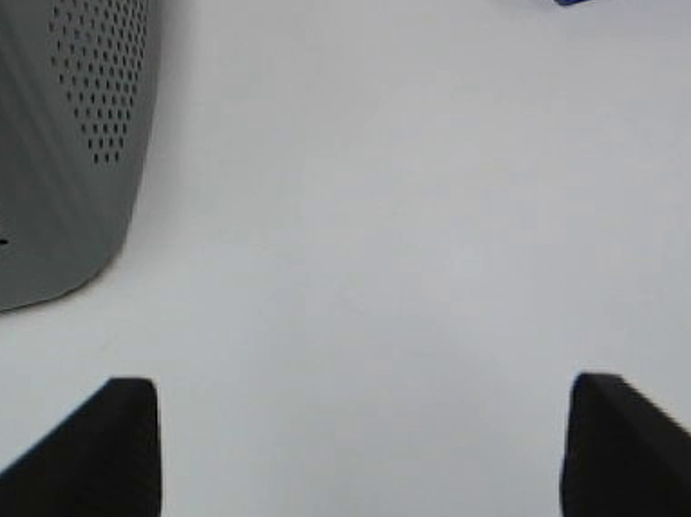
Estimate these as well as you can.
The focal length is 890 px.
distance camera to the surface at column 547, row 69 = 523 millimeters
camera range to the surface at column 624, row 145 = 481 millimeters
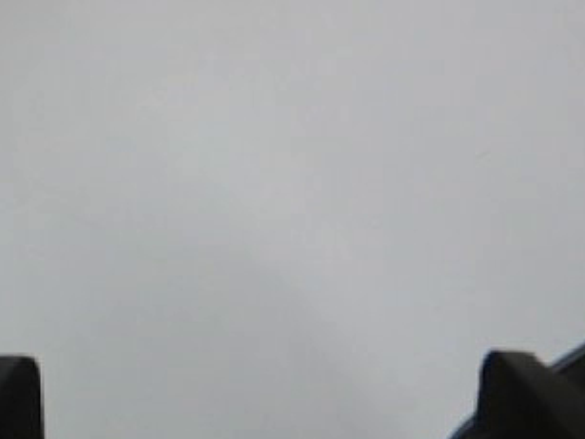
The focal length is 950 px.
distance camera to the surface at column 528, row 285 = 389 millimeters
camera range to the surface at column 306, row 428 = 362 millimeters
